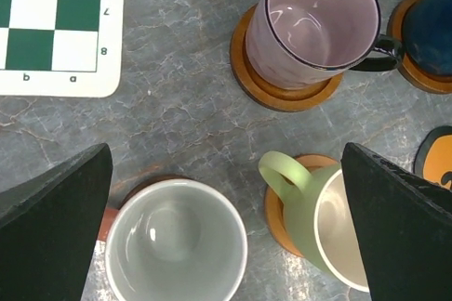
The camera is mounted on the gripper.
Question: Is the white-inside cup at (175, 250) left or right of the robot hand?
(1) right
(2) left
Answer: (2)

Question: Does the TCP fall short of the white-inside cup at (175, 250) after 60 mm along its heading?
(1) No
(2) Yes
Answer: (1)

